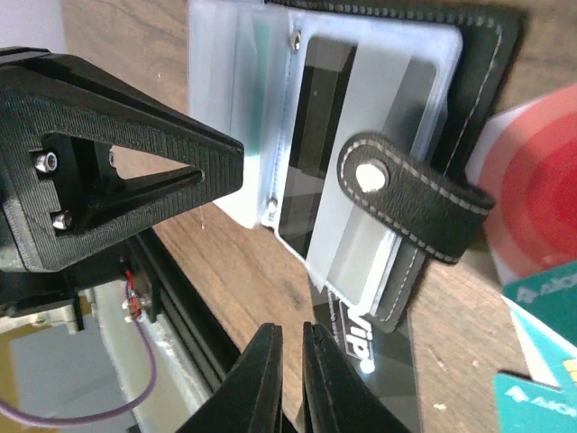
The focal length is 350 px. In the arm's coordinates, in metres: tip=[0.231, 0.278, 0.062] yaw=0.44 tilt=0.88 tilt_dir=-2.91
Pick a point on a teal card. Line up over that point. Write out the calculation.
Teal card: at (529, 406)
Spot straight below the gripper: (395, 290)
Error right in the picture ~ 0.045 m
Error up in the picture ~ -0.020 m
Picture right, in the arm's axes = (cos(yaw), sin(yaw)) = (cos(0.44), sin(0.44)) = (0.905, 0.426)
Picture up, in the arm's axes = (-sin(yaw), cos(yaw)) = (-0.426, 0.905)
Move = error right * picture right + error up * picture up = 0.045 * (0.905, 0.426) + (-0.020) * (-0.426, 0.905) = (0.049, 0.001) m
New position = tip + move = (0.231, 0.278) + (0.049, 0.001) = (0.280, 0.279) m
Length of the move = sqrt(0.049**2 + 0.001**2) = 0.049 m
Lined up already (within 0.02 m)? 0.049 >= 0.02, so no
